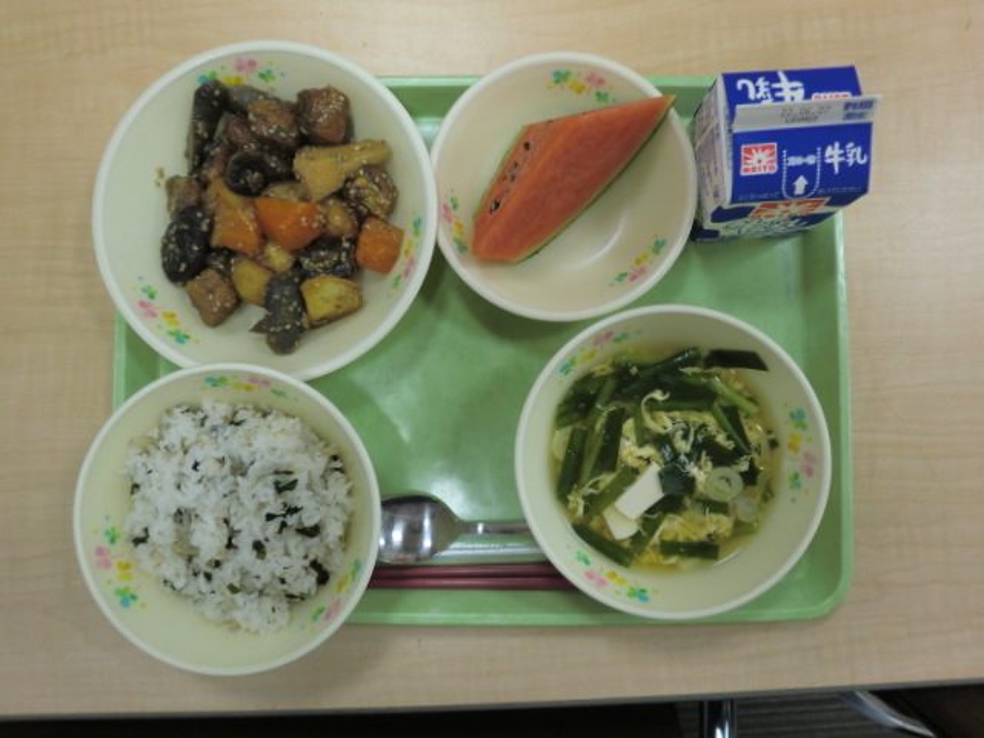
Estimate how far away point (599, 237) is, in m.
0.337
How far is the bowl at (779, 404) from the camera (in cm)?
34.4
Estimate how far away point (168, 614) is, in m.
0.316
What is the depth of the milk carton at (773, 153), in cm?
34.0
